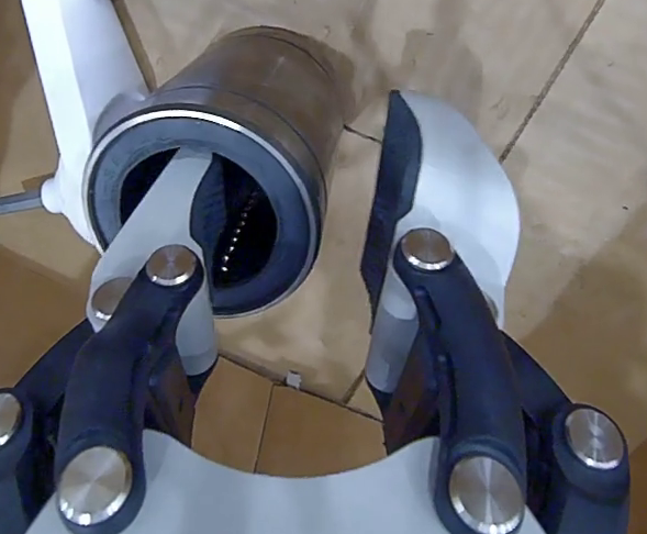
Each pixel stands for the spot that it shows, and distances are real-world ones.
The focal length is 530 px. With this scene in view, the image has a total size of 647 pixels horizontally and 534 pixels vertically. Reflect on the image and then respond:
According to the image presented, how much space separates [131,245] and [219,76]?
0.127 ft

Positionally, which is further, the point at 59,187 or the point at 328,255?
the point at 328,255

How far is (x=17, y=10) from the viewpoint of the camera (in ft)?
0.491

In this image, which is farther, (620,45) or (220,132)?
(620,45)

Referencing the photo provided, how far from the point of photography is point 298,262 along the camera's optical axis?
0.355 ft

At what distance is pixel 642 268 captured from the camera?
18.4cm

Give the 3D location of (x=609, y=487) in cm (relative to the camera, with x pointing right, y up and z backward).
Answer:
(3.5, -2.8, -7.4)

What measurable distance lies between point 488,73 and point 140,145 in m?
0.105

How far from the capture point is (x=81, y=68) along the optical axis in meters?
0.135

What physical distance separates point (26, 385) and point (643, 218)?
176 millimetres

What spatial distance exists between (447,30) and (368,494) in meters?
0.123

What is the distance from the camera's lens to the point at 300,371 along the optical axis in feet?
0.726

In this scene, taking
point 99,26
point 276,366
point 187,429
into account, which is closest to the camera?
point 187,429

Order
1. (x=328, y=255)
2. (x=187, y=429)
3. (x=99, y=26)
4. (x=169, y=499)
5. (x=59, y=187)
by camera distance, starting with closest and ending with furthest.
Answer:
(x=169, y=499)
(x=187, y=429)
(x=99, y=26)
(x=59, y=187)
(x=328, y=255)

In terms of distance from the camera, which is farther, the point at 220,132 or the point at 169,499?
the point at 220,132

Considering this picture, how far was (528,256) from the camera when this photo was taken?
18.4 centimetres

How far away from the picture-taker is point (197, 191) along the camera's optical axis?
0.326ft

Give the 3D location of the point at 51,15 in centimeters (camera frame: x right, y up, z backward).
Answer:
(-7.6, 6.5, -12.7)

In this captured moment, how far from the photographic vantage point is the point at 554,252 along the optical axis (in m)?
0.183

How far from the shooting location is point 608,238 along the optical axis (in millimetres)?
178

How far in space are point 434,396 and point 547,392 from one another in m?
0.019

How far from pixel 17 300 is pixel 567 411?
0.608 feet

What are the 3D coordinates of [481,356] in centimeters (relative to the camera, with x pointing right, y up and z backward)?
(2.1, -1.3, -7.8)
